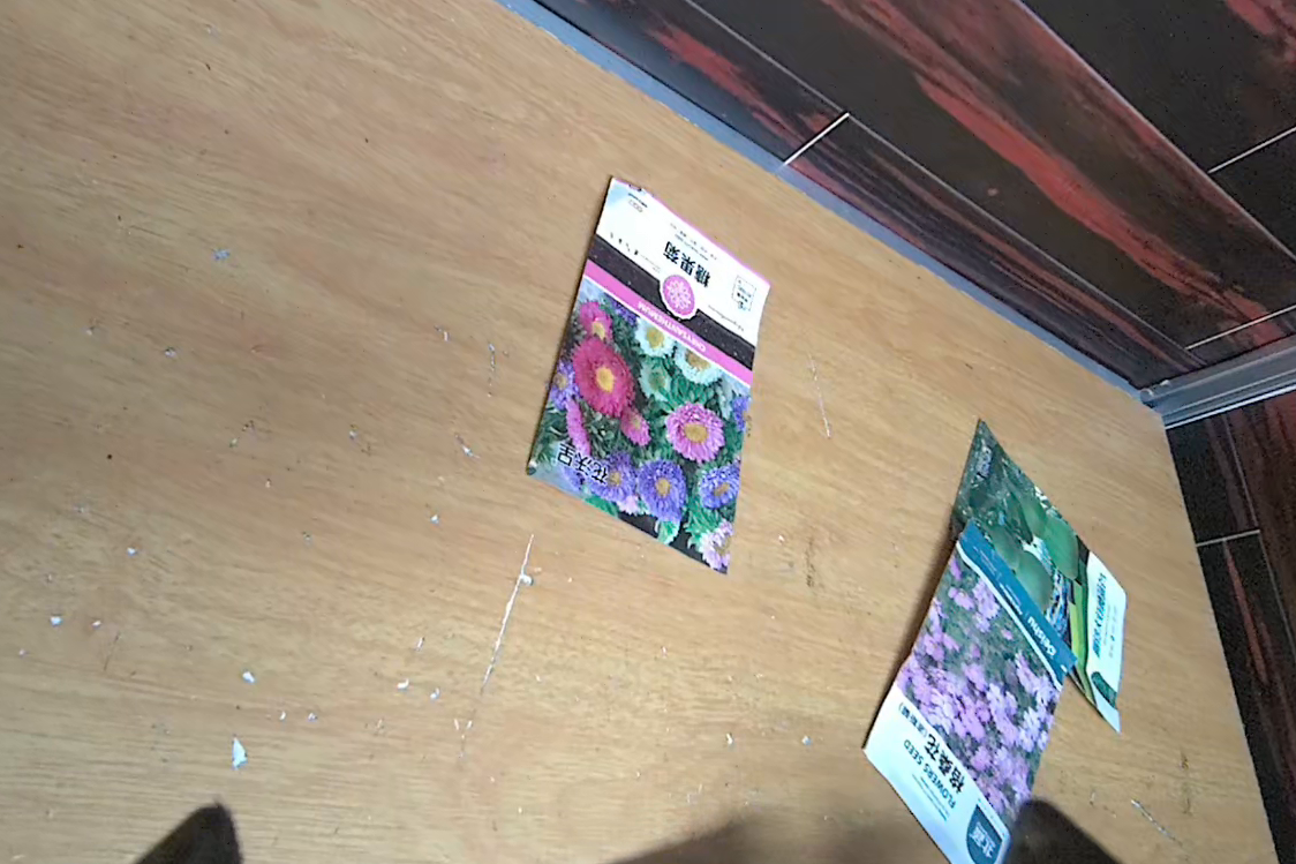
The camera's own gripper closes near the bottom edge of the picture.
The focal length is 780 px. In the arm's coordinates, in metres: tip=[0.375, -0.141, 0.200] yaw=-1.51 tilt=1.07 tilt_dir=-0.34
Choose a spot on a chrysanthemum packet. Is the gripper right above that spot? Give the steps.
Chrysanthemum packet: pixel (645, 418)
Spot straight below the gripper: (244, 832)
Offset right in the picture ≈ 0.149 m
Offset up in the picture ≈ 0.166 m
Picture right, in the arm's axes = (cos(yaw), sin(yaw)) = (cos(-1.51), sin(-1.51)) = (0.061, -0.998)
Picture up, in the arm's axes = (-sin(yaw), cos(yaw)) = (0.998, 0.061)
Move = offset right · picture right + offset up · picture up = 0.149 · (0.061, -0.998) + 0.166 · (0.998, 0.061) = (0.175, -0.139) m
New position = tip + move = (0.375, -0.141) + (0.175, -0.139) = (0.550, -0.280) m
Length of the move = √(0.175² + (-0.139)²) = 0.223 m
Lined up (within 0.02 m)? 0.223 ≥ 0.02, so no
